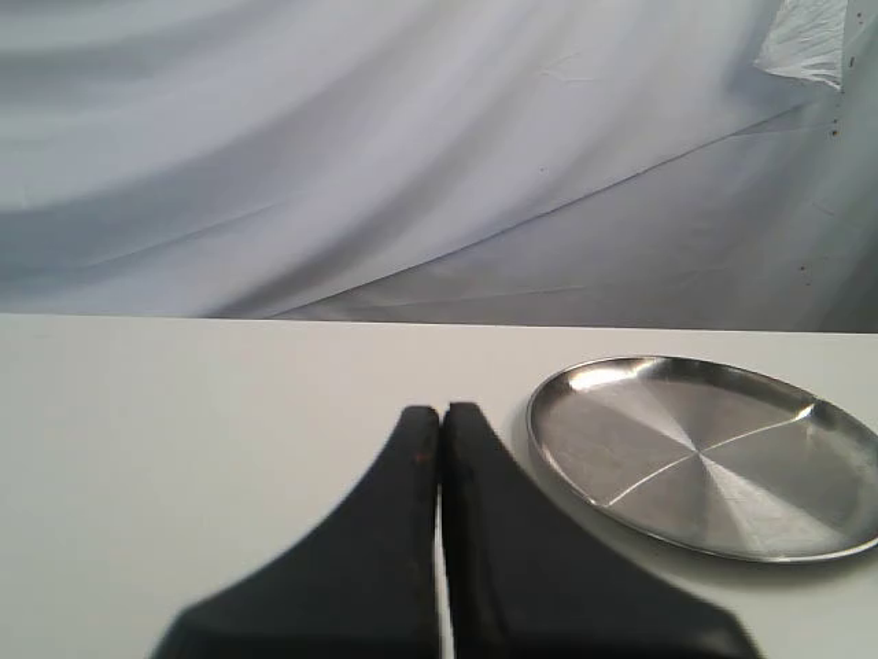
1. Is the plate located at (707, 455) less than 20 cm from the gripper's fingertips? (Y/N)
N.
